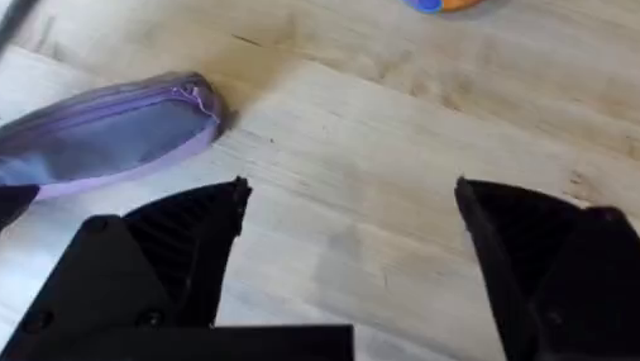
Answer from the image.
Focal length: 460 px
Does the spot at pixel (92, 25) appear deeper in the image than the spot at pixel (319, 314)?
yes
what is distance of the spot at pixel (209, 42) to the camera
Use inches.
approximately 20 in
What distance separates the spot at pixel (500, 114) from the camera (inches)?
approximately 18 in
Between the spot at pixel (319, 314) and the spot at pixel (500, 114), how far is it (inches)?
approximately 10 in
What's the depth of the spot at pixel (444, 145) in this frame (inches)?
approximately 18 in
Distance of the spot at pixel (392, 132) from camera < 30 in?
yes
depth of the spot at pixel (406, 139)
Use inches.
approximately 18 in
